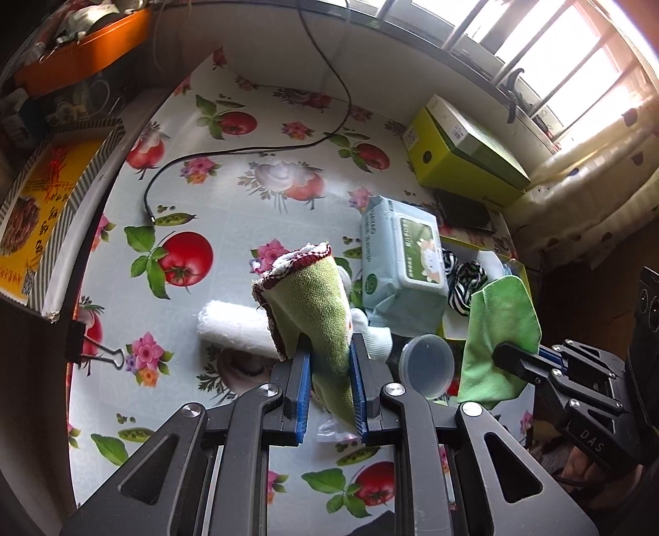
1. Estimate how far from the lens the spot at (362, 412) is. (in cm)
Looks like 7.3 centimetres.
2. When you look at this picture and think about how far things are from the camera, which would you say is nearer, the spot at (406, 162) or the spot at (173, 152)?
The spot at (173, 152) is nearer.
3. What's the distance between the spot at (362, 412) and the spot at (406, 162)? (in cm)
About 48.5 centimetres.
4. Give me the range from the camera to the spot at (391, 484). (in cm)
Somewhere near 23.2 centimetres.
5. How far away from the viewer does the spot at (313, 485) sit? (in cm)
Roughly 21.0 centimetres from the viewpoint.
